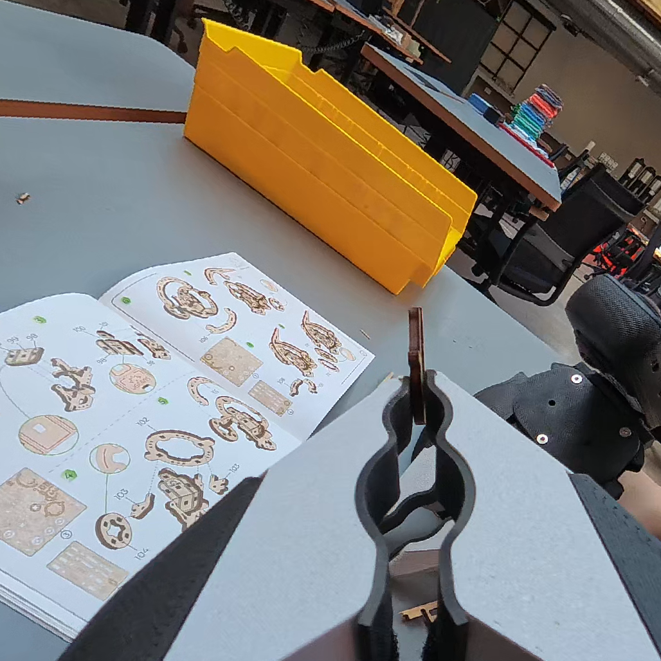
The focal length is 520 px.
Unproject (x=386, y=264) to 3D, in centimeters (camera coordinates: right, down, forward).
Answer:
(6.3, -6.6, 55.3)

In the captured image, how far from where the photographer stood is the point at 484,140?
164.6 cm

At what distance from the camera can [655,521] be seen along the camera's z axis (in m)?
0.292

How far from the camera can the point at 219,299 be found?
1.226 feet

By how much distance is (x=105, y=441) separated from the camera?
240 millimetres

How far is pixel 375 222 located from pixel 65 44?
0.345 meters

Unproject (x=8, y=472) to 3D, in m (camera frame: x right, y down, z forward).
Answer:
(-0.119, 0.056, 0.216)

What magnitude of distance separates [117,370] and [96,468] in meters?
0.056

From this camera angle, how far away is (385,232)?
539 mm

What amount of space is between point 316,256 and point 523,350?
0.985 ft

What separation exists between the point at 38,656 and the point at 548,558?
0.179 m

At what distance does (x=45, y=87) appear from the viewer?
0.515 metres

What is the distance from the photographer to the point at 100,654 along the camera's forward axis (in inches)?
2.62

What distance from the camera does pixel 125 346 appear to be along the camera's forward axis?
0.287m

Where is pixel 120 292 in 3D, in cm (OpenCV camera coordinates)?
(-11.6, -1.8, 33.5)

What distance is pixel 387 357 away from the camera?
451 millimetres
